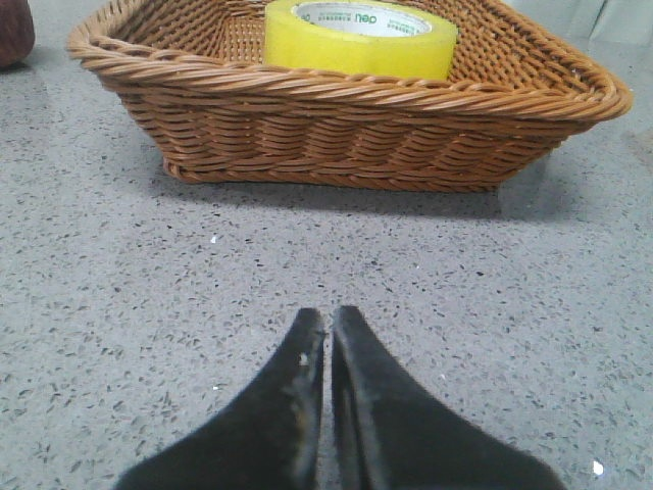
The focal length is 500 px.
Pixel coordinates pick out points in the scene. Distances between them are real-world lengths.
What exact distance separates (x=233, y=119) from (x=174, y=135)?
2.9 cm

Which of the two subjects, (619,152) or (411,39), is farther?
(619,152)

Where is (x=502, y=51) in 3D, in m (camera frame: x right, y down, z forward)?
(0.112, -0.110, 0.323)

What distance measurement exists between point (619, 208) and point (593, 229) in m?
0.03

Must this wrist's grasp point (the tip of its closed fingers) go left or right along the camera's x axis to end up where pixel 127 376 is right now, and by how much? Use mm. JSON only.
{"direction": "left", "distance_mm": 60}

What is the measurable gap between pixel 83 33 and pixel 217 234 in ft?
0.32

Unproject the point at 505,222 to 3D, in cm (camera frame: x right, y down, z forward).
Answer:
(8.8, -0.1, 24.8)

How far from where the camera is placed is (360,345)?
9.0 cm

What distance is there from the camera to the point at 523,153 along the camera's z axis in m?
0.23

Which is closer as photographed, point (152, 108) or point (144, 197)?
point (152, 108)

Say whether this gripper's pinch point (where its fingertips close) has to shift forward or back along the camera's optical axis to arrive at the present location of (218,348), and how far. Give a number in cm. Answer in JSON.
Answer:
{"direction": "forward", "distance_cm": 5.0}

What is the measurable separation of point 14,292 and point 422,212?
17.4cm

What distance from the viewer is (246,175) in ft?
0.80

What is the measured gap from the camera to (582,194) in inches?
10.99

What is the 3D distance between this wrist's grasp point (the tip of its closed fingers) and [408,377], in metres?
0.04

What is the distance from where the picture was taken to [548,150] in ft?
0.78

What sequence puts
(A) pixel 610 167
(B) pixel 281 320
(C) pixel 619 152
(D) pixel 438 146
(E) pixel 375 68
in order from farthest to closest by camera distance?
(C) pixel 619 152
(A) pixel 610 167
(E) pixel 375 68
(D) pixel 438 146
(B) pixel 281 320

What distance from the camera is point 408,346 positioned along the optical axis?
17.6 cm

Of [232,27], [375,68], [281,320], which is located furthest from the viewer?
[232,27]

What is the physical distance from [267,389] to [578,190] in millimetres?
259

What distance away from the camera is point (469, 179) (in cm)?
25.1

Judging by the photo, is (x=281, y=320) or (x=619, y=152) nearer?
(x=281, y=320)

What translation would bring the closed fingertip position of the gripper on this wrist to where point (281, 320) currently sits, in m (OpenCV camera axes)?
(-0.016, 0.001, 0.063)

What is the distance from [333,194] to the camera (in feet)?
0.83

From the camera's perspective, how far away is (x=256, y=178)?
0.804 ft

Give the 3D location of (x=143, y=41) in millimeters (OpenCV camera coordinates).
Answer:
(-95, -95, 262)
